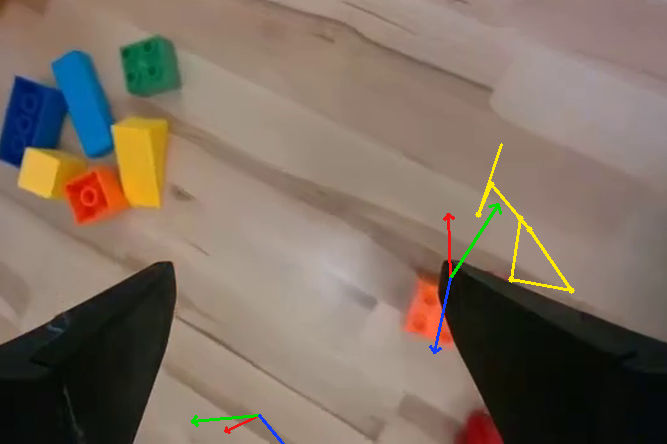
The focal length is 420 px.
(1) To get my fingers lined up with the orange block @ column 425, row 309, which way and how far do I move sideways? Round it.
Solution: right 3 in
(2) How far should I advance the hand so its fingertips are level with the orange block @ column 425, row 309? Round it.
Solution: 4 in
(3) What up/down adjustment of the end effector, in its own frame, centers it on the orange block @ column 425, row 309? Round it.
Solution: down 3 in
